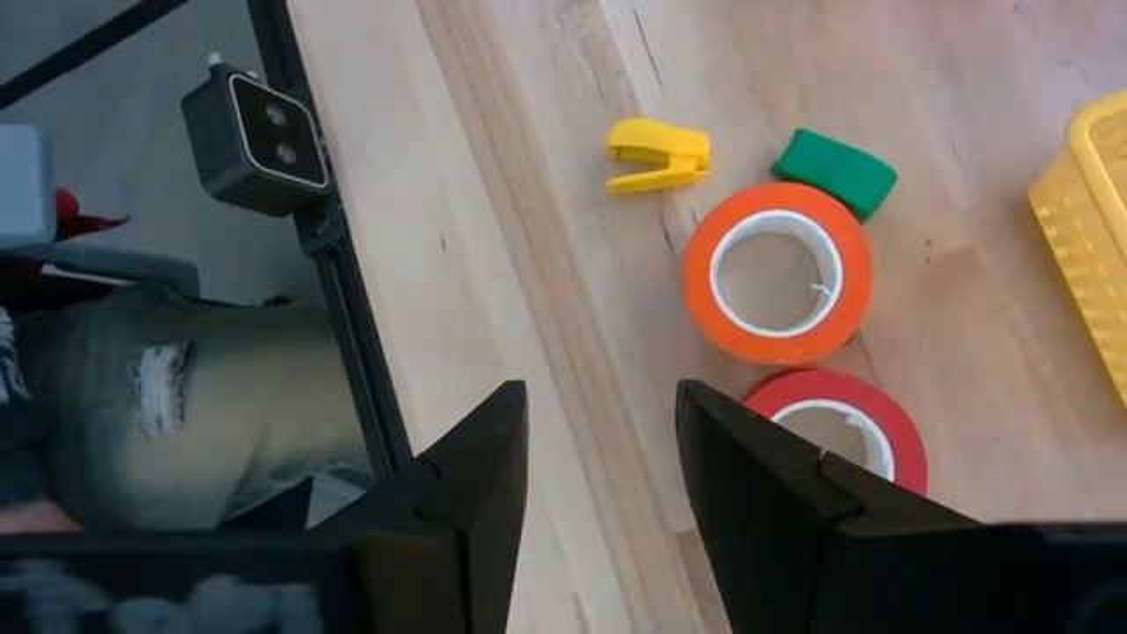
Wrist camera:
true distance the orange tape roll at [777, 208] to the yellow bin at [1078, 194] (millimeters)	79
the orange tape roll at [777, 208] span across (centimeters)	6.0
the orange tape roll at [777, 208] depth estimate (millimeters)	192
